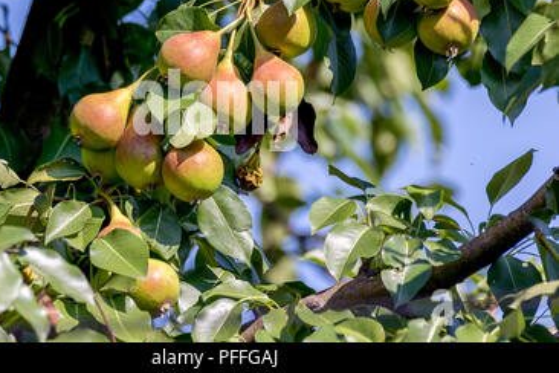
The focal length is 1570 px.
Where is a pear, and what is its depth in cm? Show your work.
Location: (228, 97)
Edges: (228, 49), (234, 132)
Size in pixels = sqrt((234 - 228)**2 + (132 - 49)**2) = 83 px
True size ~ 7.3 cm
Distance = focal length * true size / size in pixels = 1570 * 7.3 / 83 = 138.1 cm
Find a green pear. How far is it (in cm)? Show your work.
Location: (139, 156)
Edges: (133, 113), (144, 188)
Size in pixels = sqrt((144 - 133)**2 + (188 - 113)**2) = 76 px
True size ~ 6.8 cm
Distance = focal length * true size / size in pixels = 1570 * 6.8 / 76 = 140.5 cm
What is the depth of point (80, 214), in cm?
139.4
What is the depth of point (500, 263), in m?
1.430
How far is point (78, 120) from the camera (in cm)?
142.7
